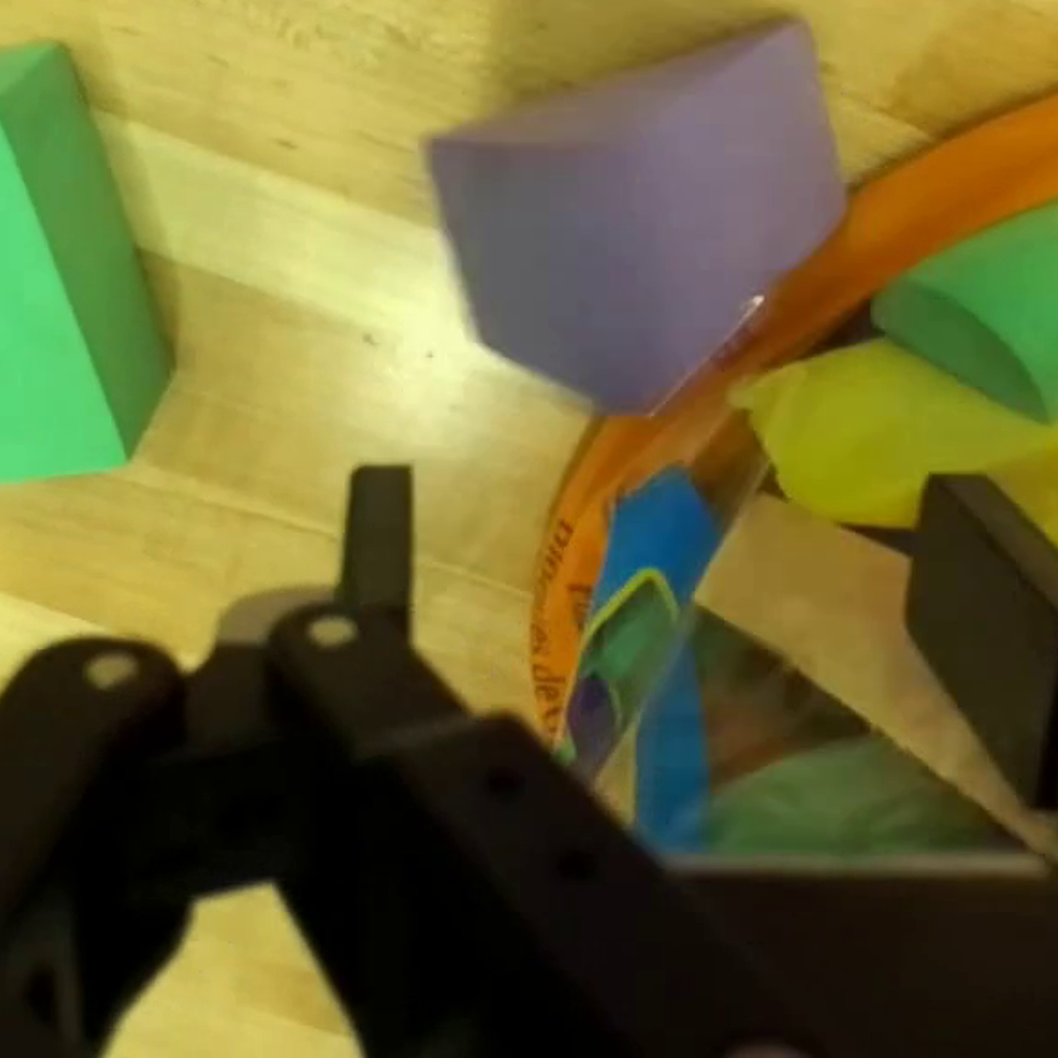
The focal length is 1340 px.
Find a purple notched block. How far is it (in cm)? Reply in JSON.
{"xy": [646, 194], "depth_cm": 21.3}
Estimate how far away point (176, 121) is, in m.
0.264
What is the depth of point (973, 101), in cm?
24.7
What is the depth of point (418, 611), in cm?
31.9
